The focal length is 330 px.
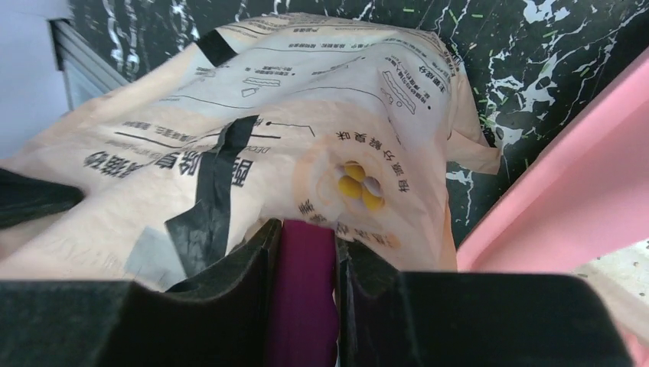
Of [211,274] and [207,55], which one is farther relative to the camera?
[207,55]

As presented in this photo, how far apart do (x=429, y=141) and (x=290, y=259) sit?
0.098 meters

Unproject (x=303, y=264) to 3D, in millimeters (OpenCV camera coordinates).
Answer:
(-7, 25, 105)

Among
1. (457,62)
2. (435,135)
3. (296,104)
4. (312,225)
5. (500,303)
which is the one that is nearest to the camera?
(500,303)

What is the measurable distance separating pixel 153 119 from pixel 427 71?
0.153m

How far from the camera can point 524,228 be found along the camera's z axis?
17.2 cm

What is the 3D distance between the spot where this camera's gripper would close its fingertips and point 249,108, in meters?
0.069

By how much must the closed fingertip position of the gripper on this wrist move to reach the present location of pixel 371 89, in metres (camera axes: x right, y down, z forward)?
(0.029, -0.062, 0.002)

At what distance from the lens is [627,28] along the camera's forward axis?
18.9cm

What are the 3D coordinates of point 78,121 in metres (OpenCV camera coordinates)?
(-0.148, -0.039, 0.197)

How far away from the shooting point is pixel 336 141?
0.132 m

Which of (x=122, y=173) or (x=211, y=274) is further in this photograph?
(x=122, y=173)

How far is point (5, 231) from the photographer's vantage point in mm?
141

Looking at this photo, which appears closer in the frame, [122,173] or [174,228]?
[174,228]

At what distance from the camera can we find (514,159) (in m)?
0.252

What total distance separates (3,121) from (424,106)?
2.468 feet

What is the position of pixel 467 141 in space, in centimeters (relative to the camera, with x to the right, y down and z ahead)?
(10.5, -3.3, 24.3)

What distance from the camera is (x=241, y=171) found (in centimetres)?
12.5

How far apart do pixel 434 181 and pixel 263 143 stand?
3.21 inches

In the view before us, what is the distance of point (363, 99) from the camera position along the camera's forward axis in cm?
14.7

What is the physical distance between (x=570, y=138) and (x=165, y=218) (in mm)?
186

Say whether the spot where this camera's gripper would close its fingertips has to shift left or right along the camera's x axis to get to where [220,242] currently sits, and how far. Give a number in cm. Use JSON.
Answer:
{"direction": "left", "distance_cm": 3.1}

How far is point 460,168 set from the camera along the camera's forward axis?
10.97 inches

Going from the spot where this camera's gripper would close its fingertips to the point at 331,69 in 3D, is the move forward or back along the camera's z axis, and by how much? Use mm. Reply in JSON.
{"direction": "forward", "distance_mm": 23}

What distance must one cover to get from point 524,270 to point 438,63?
0.125 m

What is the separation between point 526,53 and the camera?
0.721ft

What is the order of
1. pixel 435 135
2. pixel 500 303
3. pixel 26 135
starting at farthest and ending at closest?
pixel 26 135, pixel 435 135, pixel 500 303
